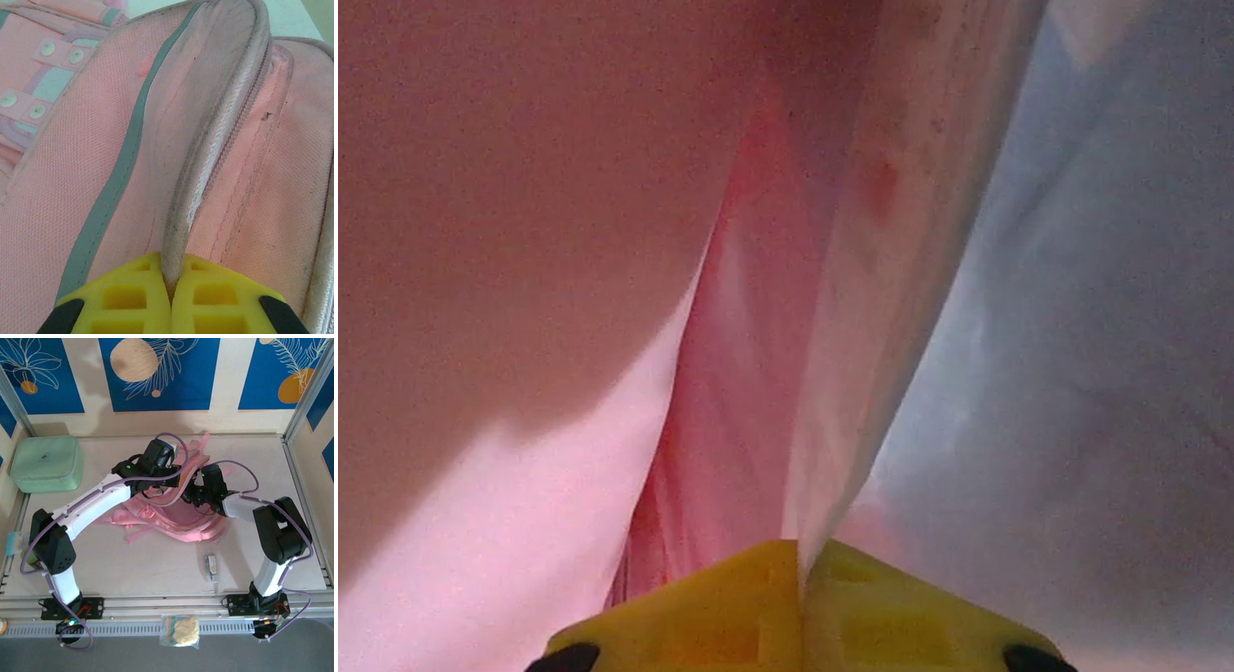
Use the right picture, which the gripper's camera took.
the spot at pixel column 916, row 640 to the spot at pixel column 942, row 604 straight line (centimetres) = 0.5
depth reading for the spot at pixel column 916, row 640 (centimetres) = 7.2
est. distance the spot at pixel column 912, row 640 to the spot at pixel column 875, row 630 (centimetres) = 0.4
the spot at pixel column 707, row 606 camera depth (centimetres) = 7.2
the spot at pixel column 826, row 602 camera depth (centimetres) = 7.3
camera range to the spot at pixel column 875, row 630 (centimetres) = 7.2
estimated depth of the spot at pixel column 912, row 640 (centimetres) = 7.2
